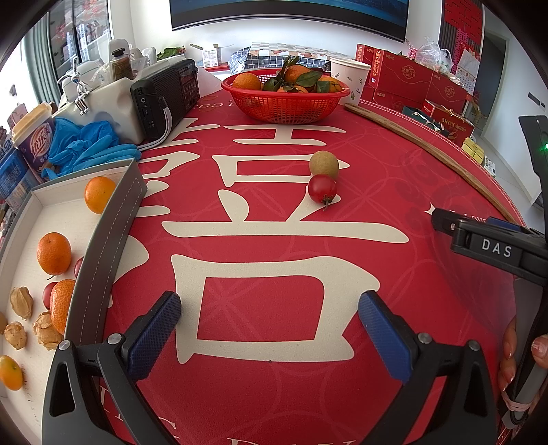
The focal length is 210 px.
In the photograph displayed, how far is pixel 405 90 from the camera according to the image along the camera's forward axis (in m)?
0.88

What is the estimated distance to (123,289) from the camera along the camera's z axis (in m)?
0.12

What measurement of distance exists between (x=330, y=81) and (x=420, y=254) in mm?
228

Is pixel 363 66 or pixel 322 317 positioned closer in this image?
pixel 322 317

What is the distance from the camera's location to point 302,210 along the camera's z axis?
15.3cm

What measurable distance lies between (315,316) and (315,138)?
0.19m

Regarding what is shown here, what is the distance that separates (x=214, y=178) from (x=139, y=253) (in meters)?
0.09

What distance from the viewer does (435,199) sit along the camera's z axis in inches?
6.51

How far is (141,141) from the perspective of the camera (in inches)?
8.70

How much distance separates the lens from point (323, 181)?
0.14 m

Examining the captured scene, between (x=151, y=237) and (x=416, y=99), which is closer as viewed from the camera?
(x=151, y=237)

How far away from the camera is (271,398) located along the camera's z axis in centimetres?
8.2

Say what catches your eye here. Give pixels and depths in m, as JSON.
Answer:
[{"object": "cherry tomato", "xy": [322, 188], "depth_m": 0.143}]

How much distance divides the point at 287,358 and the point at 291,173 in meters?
0.14

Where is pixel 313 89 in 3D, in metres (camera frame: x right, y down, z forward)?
(0.053, -0.174, 0.206)

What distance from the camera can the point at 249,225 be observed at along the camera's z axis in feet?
0.47

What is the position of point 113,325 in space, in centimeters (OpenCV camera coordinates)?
(-10.0, 5.9, 9.9)

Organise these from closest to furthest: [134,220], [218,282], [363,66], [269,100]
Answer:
[218,282], [134,220], [269,100], [363,66]
